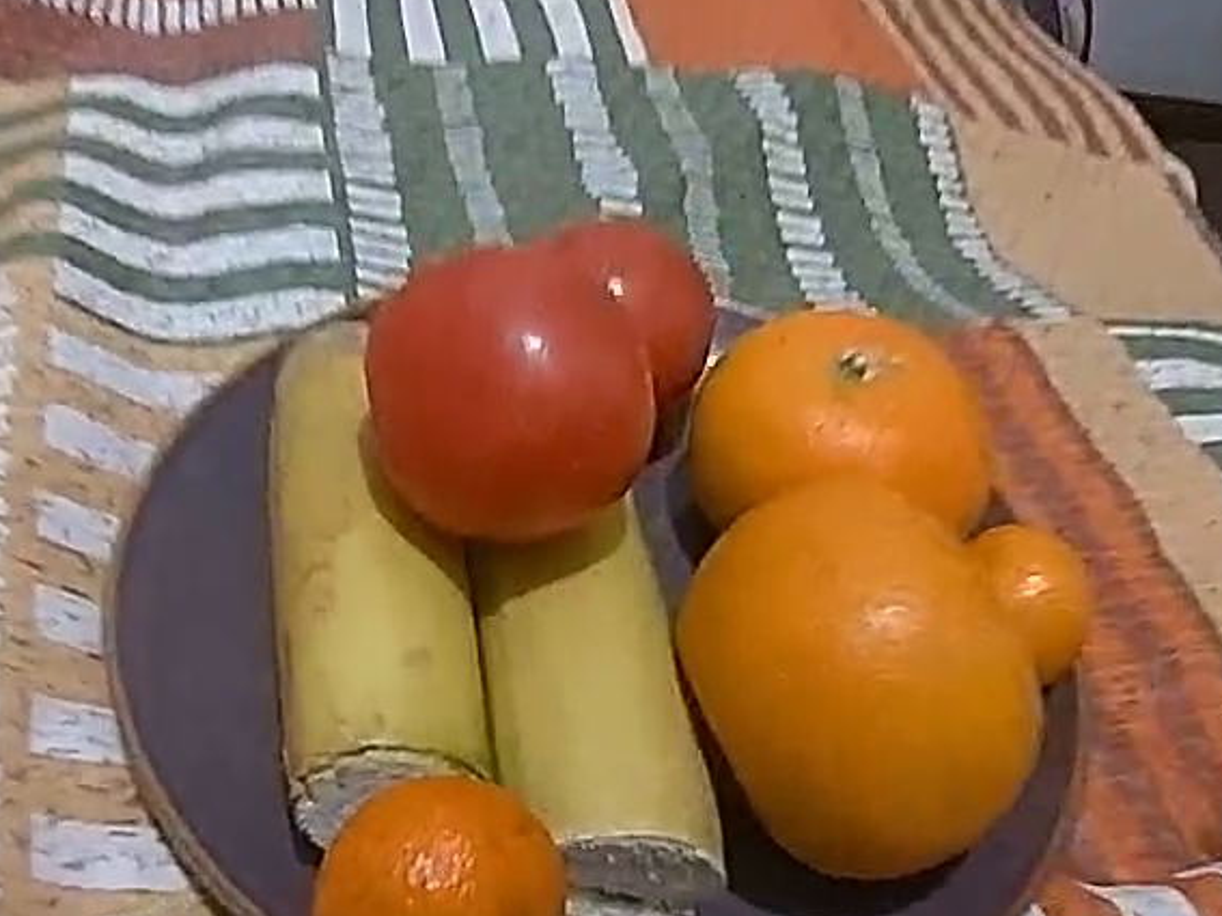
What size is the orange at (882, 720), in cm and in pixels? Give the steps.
Actual size ≈ 6.7 cm
Edges: (756, 508), (960, 850)
Apparent size = sqrt((960 - 756)^2 + (850 - 508)^2) = 398 px
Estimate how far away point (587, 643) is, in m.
0.23
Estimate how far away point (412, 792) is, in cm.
19.0
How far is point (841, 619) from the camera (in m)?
0.20
